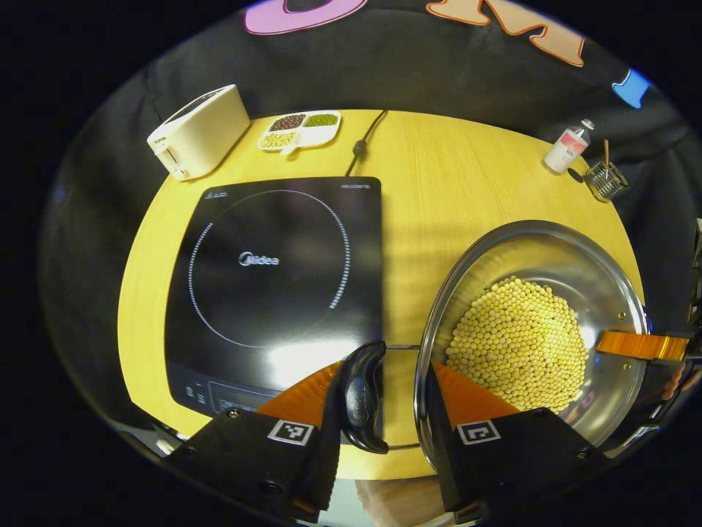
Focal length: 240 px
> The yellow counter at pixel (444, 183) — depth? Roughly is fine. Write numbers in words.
Thirty-three centimetres
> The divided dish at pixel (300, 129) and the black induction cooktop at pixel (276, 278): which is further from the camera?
The divided dish
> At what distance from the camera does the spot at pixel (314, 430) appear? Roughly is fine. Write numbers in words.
Seven centimetres
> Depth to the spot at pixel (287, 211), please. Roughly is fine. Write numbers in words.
Twenty-six centimetres
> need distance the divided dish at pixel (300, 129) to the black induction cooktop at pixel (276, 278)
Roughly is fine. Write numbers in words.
Thirty-five centimetres
